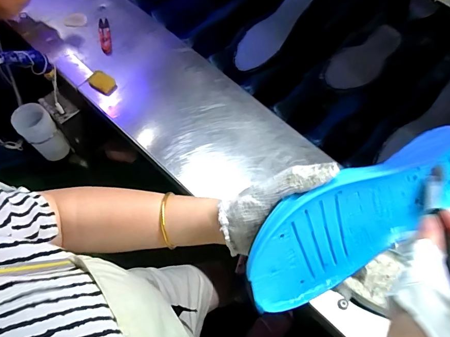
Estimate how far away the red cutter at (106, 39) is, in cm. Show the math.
Edges: (102, 17), (108, 55)
Physical size across the view ≈ 8.4 cm
Apparent size = √((108 − 102)² + (55 − 17)²) = 38 px
Focal length ≈ 340 px
Depth = focal length × physical size / apparent size = 340 × 8.4 / 38 = 75.2 cm
